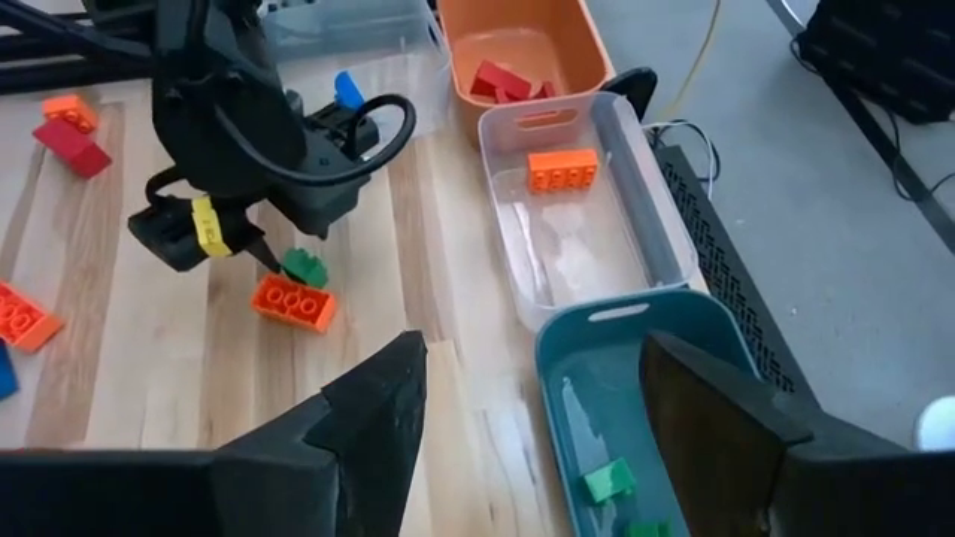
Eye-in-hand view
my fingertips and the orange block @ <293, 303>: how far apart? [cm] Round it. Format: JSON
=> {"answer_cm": 36}
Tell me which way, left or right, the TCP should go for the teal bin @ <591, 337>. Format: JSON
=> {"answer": "right"}
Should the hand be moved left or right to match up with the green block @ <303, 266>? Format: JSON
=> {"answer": "left"}
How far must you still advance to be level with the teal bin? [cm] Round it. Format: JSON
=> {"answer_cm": 25}
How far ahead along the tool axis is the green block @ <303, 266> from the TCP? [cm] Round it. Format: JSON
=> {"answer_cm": 30}
